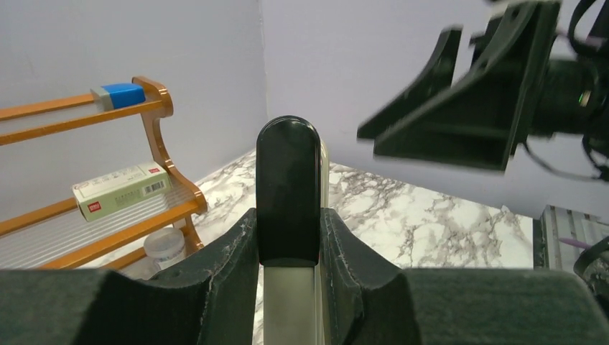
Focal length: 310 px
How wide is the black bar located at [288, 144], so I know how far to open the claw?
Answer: approximately 1.0 in
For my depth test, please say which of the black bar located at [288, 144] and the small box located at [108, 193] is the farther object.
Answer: the small box
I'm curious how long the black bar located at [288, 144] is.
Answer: approximately 2.4 in
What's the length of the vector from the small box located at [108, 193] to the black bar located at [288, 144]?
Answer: approximately 14.5 in
